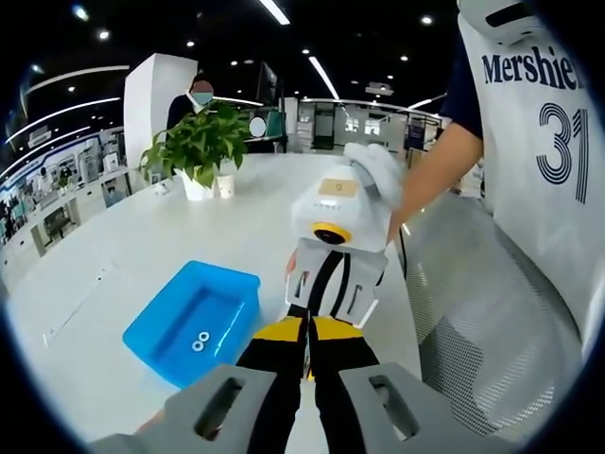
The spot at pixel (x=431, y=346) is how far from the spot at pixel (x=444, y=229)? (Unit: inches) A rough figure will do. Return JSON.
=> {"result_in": 8}
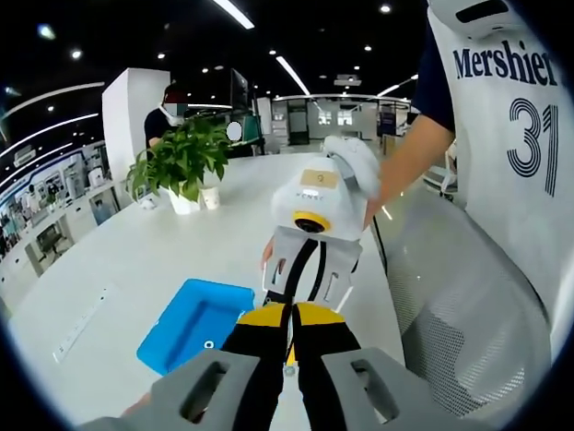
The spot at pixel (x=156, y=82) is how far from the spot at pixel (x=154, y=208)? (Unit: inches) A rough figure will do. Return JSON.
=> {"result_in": 121}
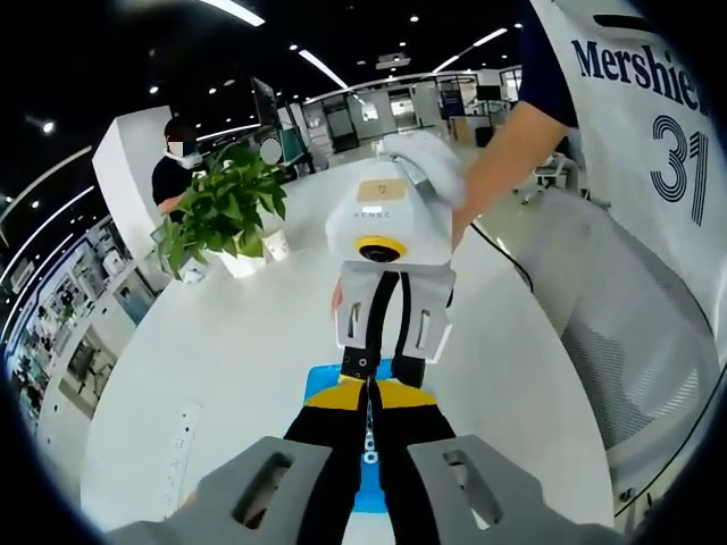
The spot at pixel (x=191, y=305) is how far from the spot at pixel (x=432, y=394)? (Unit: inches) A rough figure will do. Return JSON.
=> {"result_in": 27}
